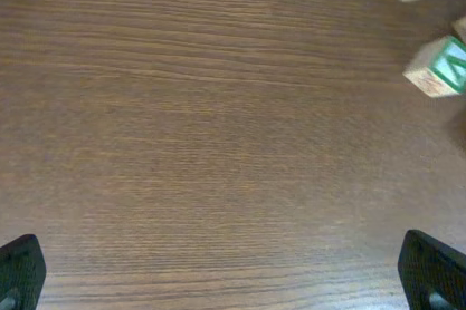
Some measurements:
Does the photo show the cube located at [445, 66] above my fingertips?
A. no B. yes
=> B. yes
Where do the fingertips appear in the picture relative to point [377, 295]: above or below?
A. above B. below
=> A. above
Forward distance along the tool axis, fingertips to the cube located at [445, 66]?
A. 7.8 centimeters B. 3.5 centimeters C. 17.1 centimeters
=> C. 17.1 centimeters
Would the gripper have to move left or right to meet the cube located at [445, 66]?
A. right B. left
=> A. right
